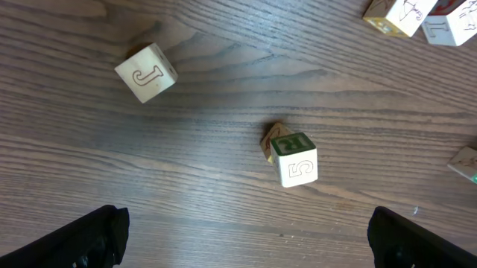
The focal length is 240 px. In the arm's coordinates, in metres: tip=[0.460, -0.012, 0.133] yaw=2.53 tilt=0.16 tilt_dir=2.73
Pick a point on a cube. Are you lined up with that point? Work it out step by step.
Cube: pixel (146, 71)
Going straight down, the gripper lands at: (214, 109)
Gap right in the image ≈ -0.048 m
Gap up in the image ≈ 0.039 m
Image right, in the arm's axes = (cos(yaw), sin(yaw)) = (cos(2.53), sin(2.53)) = (-0.819, 0.574)
Image up, in the arm's axes = (-sin(yaw), cos(yaw)) = (-0.574, -0.819)
Move = gap right · image right + gap up · image up = -0.048 · (-0.819, 0.574) + 0.039 · (-0.574, -0.819) = (0.017, -0.059) m
Goal = tip + move = (0.460, -0.012) + (0.017, -0.059) = (0.477, -0.071) m
Distance to move = √(0.017² + (-0.059)²) = 0.061 m
Lined up (within 0.02 m)? 0.061 ≥ 0.02, so no
